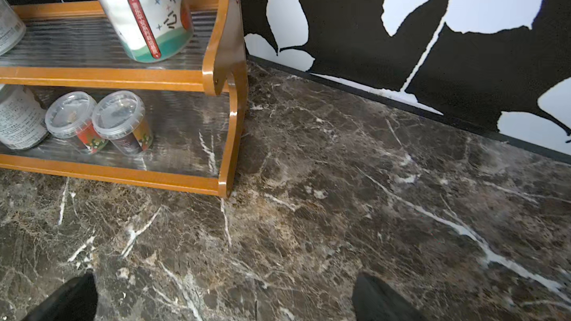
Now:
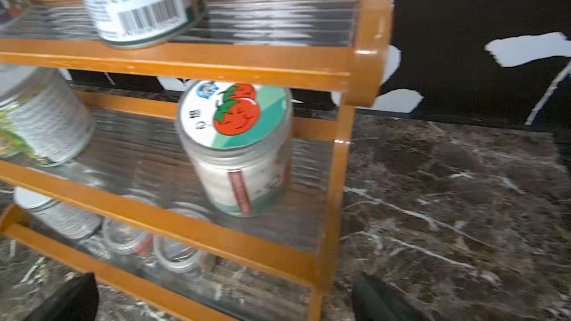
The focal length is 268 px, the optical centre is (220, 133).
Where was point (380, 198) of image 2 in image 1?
out of view
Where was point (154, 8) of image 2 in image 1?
out of view
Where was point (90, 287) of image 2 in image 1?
on the gripper
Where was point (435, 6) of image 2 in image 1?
out of view
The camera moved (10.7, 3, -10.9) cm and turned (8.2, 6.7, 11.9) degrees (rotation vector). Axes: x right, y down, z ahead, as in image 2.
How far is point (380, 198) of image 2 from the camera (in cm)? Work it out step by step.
In image 1: out of view, so can't triangulate
Depth ≈ 36.7 cm
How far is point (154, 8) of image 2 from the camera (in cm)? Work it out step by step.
In image 1: out of view, so can't triangulate
Depth ≈ 14.3 cm
